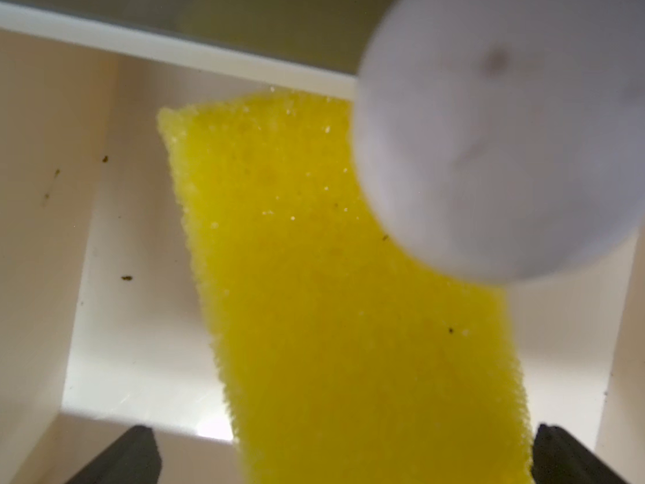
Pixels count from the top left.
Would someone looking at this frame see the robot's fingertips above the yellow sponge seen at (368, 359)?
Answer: nope
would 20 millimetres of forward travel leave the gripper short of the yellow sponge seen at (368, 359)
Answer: nope
